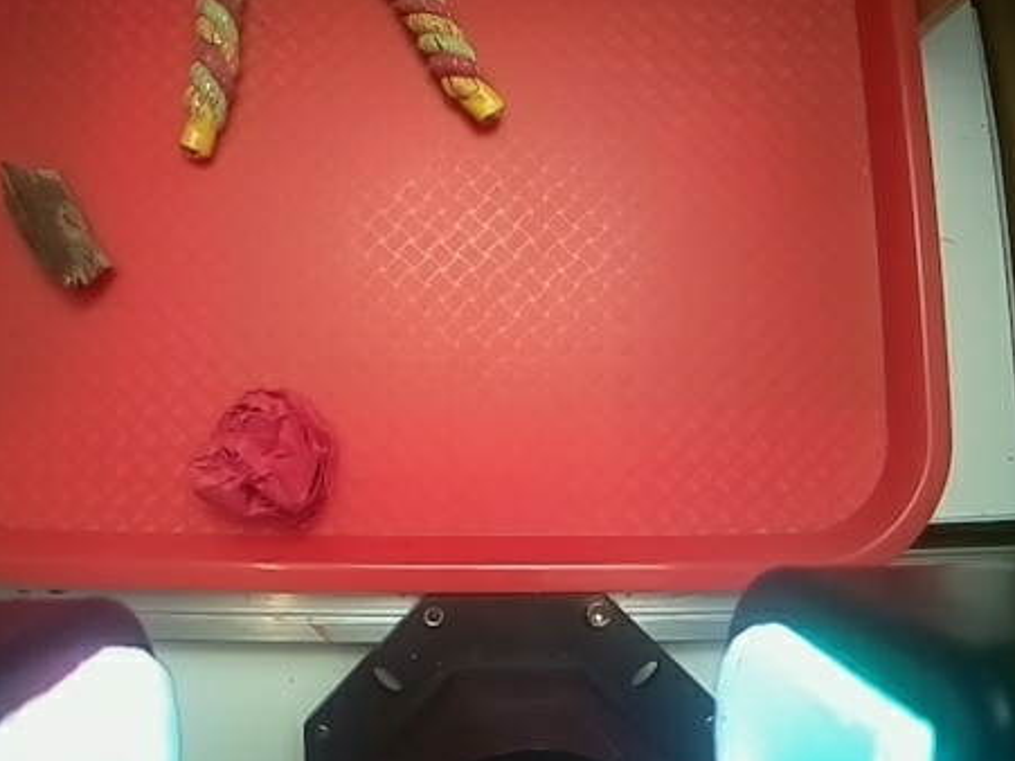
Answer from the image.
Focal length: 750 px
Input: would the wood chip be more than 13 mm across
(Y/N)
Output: Y
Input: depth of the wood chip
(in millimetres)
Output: That's 286 mm.
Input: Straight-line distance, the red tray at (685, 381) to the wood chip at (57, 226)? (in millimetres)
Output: 254 mm or so.
